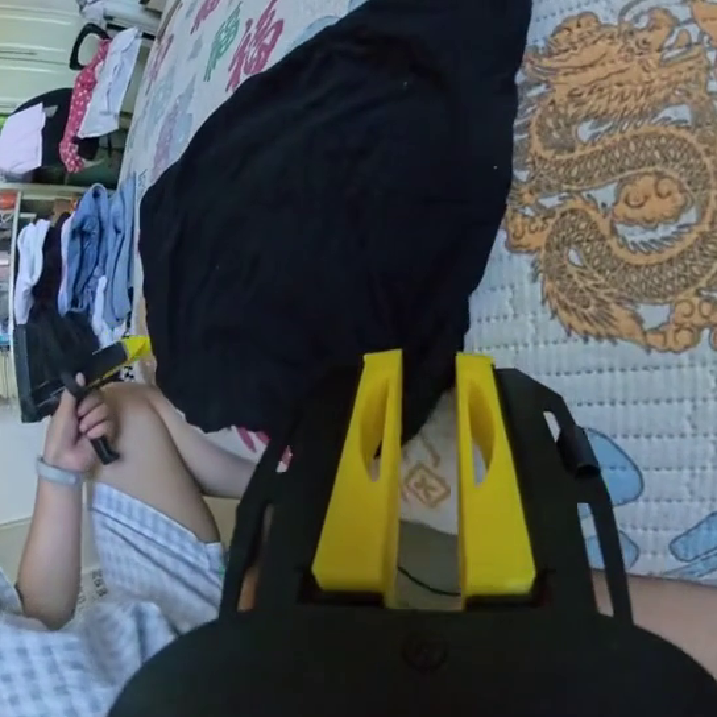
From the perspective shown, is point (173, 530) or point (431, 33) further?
point (173, 530)

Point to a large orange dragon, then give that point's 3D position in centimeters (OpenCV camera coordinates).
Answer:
(616, 173), at (9.6, -7.3, 10.9)

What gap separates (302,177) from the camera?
0.690 ft

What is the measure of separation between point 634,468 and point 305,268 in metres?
0.198

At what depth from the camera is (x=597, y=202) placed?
11.6 cm

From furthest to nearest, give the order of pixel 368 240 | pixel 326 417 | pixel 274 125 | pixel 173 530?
pixel 173 530 → pixel 274 125 → pixel 368 240 → pixel 326 417

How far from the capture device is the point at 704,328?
92 millimetres

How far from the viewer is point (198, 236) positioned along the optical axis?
309mm

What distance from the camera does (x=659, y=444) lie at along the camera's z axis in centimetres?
10.4

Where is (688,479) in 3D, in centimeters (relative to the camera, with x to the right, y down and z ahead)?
(12.0, 4.5, 9.6)

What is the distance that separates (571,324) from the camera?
12.9cm

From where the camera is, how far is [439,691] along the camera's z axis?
0.124ft

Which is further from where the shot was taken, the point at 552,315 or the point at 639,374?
the point at 552,315

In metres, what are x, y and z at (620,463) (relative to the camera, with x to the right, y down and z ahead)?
(0.099, 0.041, 0.115)

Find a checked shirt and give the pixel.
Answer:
(21, 645)

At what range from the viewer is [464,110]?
14.1cm

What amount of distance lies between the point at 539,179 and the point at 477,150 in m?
0.031

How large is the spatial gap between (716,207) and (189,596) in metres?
0.502

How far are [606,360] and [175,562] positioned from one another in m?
0.461
